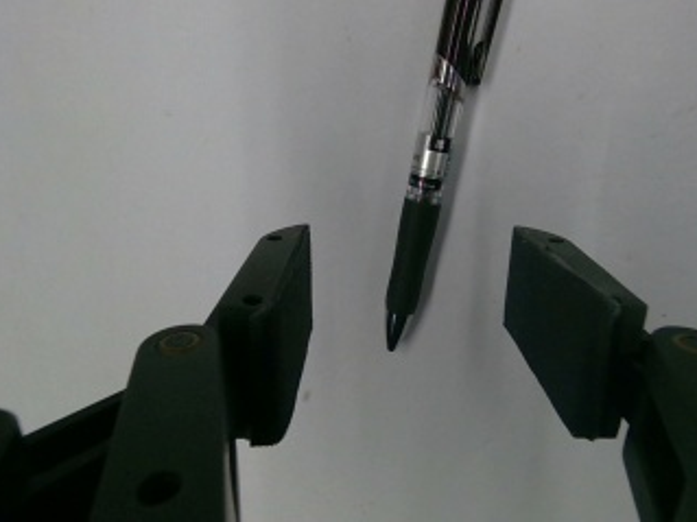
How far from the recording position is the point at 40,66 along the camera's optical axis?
205 mm

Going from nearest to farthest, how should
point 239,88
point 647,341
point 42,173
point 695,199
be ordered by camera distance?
1. point 647,341
2. point 695,199
3. point 239,88
4. point 42,173

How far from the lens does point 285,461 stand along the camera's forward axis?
20.8cm

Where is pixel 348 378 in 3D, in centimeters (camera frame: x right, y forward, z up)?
(0.0, 18.5, -4.6)

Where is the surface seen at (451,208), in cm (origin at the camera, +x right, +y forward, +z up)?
(3.4, 15.4, 1.7)

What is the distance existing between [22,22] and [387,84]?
0.160 metres

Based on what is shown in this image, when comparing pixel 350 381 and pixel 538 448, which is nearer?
pixel 538 448

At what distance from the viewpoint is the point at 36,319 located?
24.8 centimetres

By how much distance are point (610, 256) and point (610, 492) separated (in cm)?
8.4

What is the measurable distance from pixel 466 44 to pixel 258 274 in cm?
9.3

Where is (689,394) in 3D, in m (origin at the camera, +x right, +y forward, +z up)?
(0.044, 0.058, -0.017)

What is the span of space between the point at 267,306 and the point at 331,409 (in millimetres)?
125

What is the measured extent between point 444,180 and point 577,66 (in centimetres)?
4.9

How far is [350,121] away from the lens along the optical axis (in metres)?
0.160

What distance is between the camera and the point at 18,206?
0.232 meters

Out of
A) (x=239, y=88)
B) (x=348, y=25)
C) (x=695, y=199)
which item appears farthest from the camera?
(x=239, y=88)

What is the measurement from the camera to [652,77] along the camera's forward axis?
0.406ft

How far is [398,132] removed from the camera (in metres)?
0.154

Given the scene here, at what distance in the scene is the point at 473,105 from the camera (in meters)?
0.144

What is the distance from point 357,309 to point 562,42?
109 mm

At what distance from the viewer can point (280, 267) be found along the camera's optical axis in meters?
0.091

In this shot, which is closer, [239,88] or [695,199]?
[695,199]
